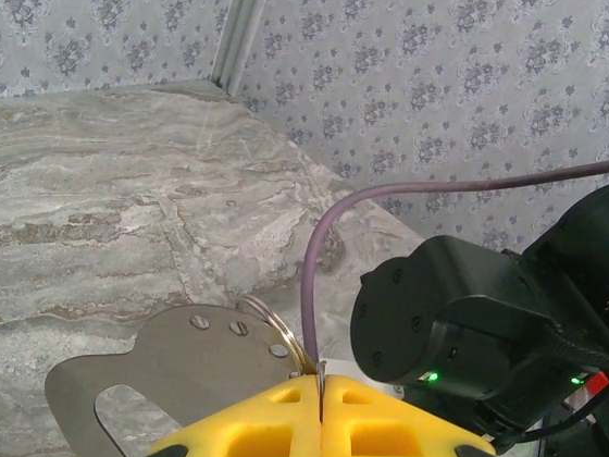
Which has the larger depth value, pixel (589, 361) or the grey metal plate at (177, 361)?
It's pixel (589, 361).
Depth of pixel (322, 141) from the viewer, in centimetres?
Roughly 81 cm from the viewpoint.
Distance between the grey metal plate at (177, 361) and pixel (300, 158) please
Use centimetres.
Just about 61 cm.
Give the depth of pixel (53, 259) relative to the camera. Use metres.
Its depth is about 0.38 m.
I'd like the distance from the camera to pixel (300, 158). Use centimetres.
Maybe 71 cm.
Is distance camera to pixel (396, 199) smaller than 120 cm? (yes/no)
Yes
